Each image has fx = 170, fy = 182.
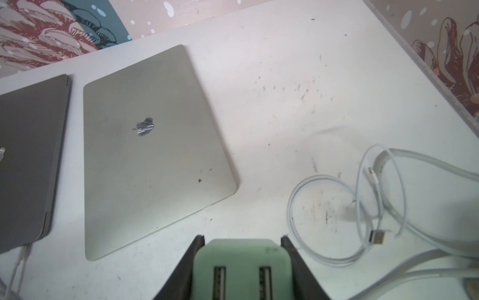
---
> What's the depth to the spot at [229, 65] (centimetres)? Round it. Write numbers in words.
Thirty-three centimetres.
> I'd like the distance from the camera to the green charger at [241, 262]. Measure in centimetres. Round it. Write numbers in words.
Six centimetres.
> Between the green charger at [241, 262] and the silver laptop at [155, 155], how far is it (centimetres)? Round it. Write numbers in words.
Twenty-four centimetres.
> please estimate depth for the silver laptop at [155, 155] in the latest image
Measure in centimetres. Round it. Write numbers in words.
Twenty-six centimetres.
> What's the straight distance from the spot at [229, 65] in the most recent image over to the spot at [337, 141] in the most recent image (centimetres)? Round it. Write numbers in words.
Twenty-three centimetres.
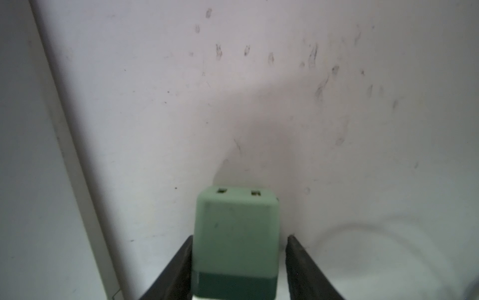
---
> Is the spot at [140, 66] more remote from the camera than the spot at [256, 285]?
Yes.
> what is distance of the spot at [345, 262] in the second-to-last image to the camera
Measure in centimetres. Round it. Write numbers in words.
Twenty centimetres.
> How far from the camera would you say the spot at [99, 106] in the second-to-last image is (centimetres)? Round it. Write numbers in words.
Thirty-one centimetres.
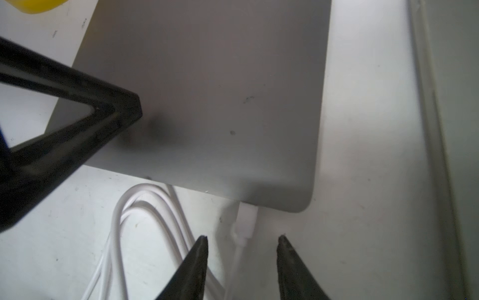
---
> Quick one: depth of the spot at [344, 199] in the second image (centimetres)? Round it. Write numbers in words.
Ten centimetres.
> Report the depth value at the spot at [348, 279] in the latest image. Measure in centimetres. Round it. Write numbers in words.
Nine centimetres.
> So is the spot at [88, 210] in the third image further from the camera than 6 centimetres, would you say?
Yes.
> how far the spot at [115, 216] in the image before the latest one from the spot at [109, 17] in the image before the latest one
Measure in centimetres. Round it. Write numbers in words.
Twelve centimetres.
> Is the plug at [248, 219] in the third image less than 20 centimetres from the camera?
Yes.
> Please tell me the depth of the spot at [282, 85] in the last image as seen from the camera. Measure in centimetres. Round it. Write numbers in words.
Eleven centimetres.
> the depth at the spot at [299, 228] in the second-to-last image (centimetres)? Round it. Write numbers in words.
Ten centimetres.
